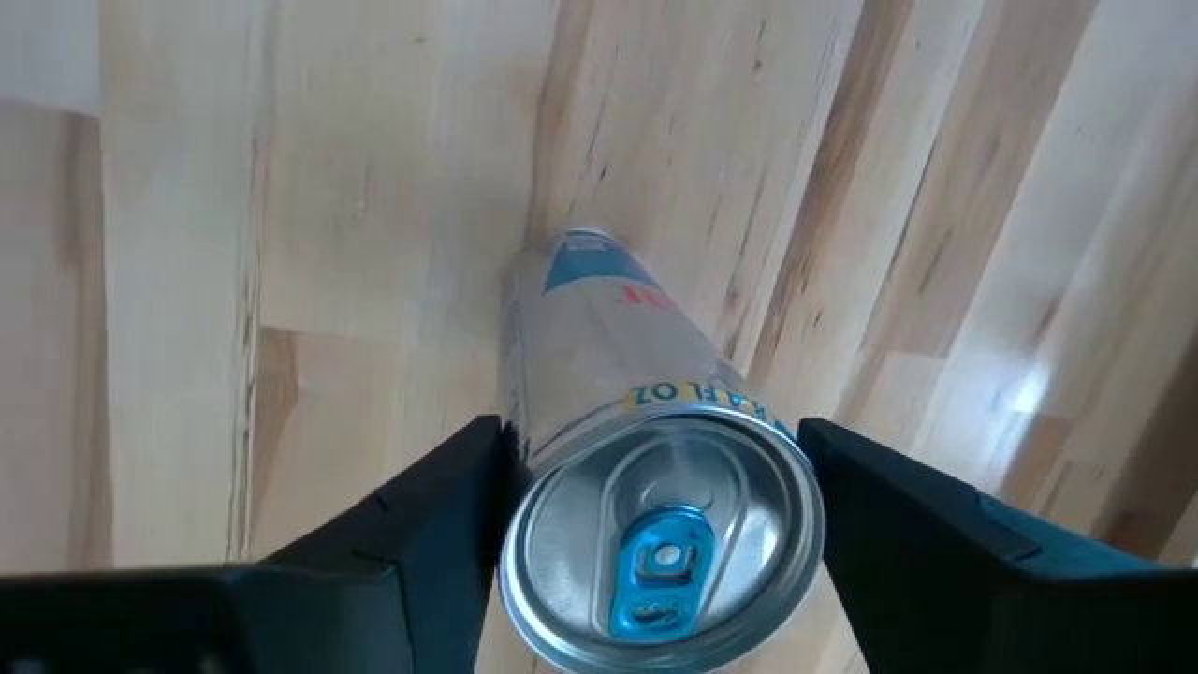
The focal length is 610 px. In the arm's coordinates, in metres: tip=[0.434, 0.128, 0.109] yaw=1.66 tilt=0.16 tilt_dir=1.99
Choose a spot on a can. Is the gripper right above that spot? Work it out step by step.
Can: pixel (663, 542)
Where the gripper would land: (669, 443)
Offset right in the image ≈ -0.006 m
Offset up in the image ≈ -0.004 m
Image right, in the arm's axes = (cos(yaw), sin(yaw)) = (cos(1.66), sin(1.66)) = (-0.089, 0.996)
Image up, in the arm's axes = (-sin(yaw), cos(yaw)) = (-0.996, -0.089)
Move = offset right × image right + offset up × image up = -0.006 × (-0.089, 0.996) + (-0.004) × (-0.996, -0.089) = (0.005, -0.006) m
Goal = tip + move = (0.434, 0.128) + (0.005, -0.006) = (0.439, 0.122) m
Distance to move = √(0.005² + (-0.006)²) = 0.008 m
Lined up (within 0.02 m)? 0.008 < 0.02, so yes
